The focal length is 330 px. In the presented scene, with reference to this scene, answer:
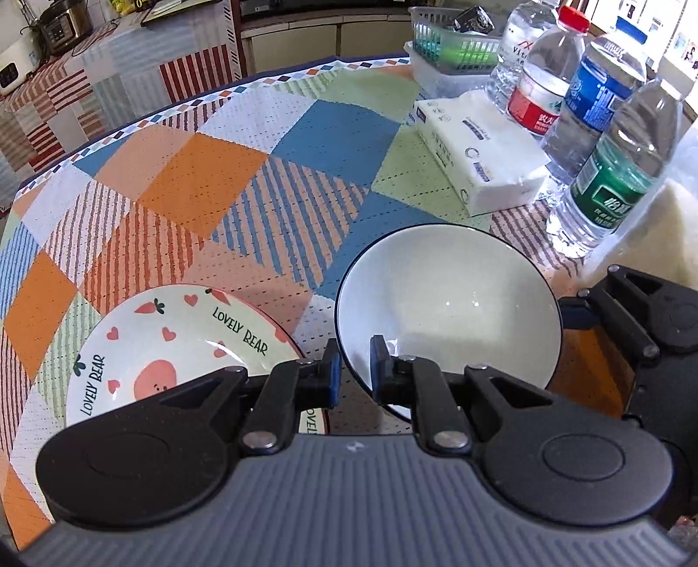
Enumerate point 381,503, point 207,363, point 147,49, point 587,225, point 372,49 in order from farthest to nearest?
point 372,49 > point 147,49 > point 587,225 > point 207,363 > point 381,503

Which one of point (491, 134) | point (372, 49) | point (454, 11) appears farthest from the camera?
point (372, 49)

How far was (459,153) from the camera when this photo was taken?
0.926ft

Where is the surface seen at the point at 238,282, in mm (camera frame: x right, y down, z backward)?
(-98, 13, -267)

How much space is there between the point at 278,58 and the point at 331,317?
1.129 metres

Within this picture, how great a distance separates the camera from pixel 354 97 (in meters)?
0.397

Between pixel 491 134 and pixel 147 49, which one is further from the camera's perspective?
pixel 147 49

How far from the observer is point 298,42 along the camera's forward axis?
38.12 inches

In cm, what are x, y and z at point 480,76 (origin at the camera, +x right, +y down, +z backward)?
(16.8, -25.2, -35.2)

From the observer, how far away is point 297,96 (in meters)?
0.398

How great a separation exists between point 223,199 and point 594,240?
0.370 meters

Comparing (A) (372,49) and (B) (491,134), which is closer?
(B) (491,134)

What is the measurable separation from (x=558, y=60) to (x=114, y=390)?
1.585 feet

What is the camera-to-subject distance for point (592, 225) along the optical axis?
235mm

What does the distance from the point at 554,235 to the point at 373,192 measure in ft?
0.631

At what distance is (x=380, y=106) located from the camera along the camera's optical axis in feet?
1.274

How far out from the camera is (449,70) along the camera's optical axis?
344 mm

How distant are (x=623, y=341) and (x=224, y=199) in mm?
343

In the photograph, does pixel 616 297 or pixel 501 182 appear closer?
pixel 616 297

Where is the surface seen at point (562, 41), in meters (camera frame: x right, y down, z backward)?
(0.198, -0.215, -0.203)

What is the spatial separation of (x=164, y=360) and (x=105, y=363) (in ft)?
0.171

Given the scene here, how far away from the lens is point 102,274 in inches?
10.48

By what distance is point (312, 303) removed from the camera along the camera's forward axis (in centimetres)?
26.1
